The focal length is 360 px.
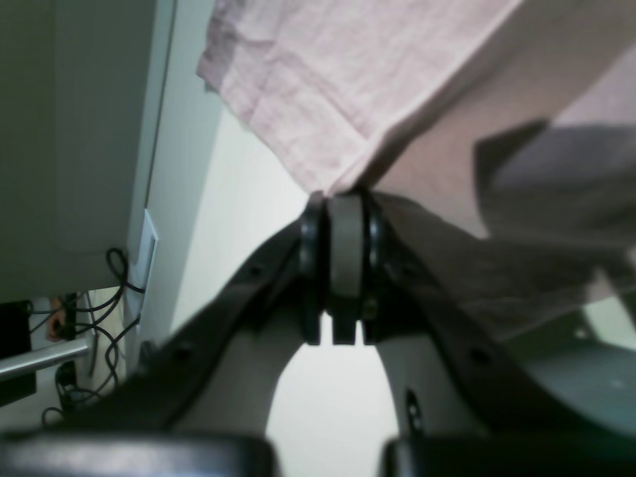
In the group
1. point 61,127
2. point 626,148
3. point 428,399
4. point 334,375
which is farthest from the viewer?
point 61,127

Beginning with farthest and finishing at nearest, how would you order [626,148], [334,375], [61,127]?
[61,127] > [334,375] > [626,148]

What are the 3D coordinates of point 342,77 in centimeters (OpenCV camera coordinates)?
(1.6, -9.9, 22.2)

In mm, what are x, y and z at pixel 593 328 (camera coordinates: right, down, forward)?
(99, 32, 122)

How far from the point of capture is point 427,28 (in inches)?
6.86

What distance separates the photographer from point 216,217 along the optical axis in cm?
38.7

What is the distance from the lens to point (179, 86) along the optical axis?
452 millimetres

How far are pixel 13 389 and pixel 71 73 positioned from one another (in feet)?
4.366

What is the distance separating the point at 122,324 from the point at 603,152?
83.3cm

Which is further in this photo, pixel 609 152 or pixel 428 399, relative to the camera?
pixel 609 152

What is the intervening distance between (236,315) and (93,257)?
667 mm

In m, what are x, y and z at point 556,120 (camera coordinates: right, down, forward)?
(0.085, -0.042, 0.122)

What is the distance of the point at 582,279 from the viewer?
4.66 inches

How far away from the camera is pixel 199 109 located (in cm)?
40.4

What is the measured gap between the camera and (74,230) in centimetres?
59.2

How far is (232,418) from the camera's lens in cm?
7.0

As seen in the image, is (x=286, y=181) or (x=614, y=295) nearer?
(x=614, y=295)

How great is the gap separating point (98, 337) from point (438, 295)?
3.555 ft

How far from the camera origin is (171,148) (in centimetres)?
48.4

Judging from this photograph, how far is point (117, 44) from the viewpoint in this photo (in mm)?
485

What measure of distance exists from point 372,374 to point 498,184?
13.5cm

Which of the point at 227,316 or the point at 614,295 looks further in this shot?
the point at 614,295
